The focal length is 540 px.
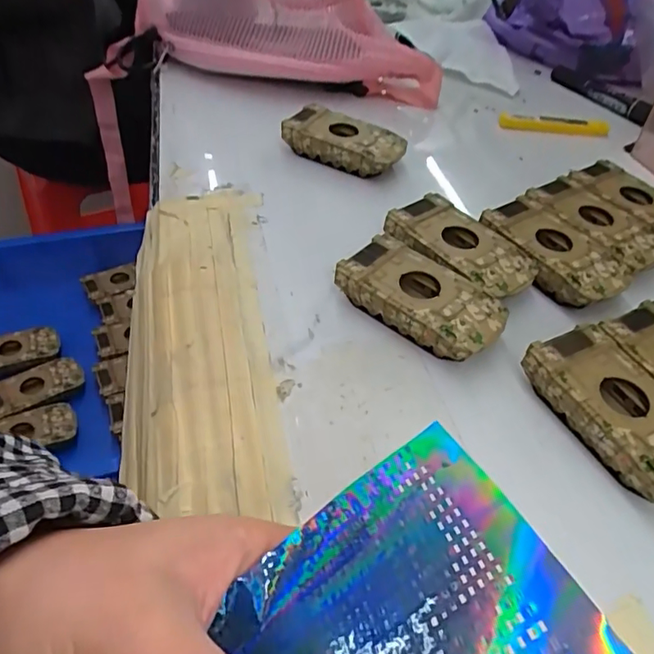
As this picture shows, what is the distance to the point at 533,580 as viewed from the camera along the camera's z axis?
12.9 cm

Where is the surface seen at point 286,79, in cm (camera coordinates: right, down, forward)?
(-3.9, -23.8, 51.5)

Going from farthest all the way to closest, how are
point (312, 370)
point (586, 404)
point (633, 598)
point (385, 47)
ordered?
point (385, 47), point (312, 370), point (586, 404), point (633, 598)

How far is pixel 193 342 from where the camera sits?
0.289m

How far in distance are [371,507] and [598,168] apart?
0.373 meters

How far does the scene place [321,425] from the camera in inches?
10.85

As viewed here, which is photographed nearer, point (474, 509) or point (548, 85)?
point (474, 509)

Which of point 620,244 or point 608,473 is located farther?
point 620,244

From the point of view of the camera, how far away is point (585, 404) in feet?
0.863

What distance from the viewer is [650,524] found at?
0.810 ft

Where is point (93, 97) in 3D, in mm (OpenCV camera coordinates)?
(-308, -301, 705)

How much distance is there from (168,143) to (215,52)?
4.58 inches

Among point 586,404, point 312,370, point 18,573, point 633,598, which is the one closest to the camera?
point 18,573

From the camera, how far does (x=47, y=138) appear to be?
79.8 centimetres

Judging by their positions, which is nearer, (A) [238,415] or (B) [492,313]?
(A) [238,415]

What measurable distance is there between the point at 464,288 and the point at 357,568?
0.645ft

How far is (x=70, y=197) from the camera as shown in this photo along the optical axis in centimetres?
95.8

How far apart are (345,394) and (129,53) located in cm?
54.4

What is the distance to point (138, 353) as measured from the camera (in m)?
0.298

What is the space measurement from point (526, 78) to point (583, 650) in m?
0.610

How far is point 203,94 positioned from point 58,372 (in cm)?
34.5

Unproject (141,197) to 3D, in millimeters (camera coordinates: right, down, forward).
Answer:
(-339, -237, 979)

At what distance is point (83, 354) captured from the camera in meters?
0.643
